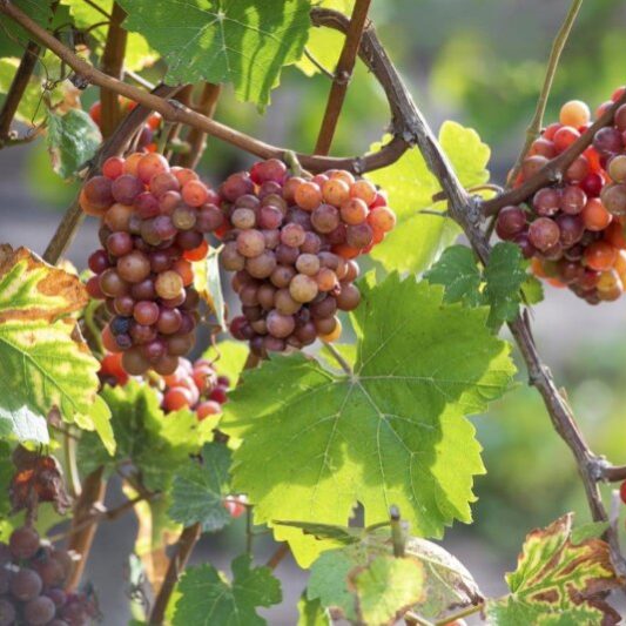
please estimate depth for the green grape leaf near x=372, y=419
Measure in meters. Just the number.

0.88

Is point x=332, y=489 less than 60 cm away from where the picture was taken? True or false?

False.

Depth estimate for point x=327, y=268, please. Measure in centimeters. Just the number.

81

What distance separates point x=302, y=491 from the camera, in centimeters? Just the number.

87

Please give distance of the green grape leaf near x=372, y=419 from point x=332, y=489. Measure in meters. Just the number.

0.04

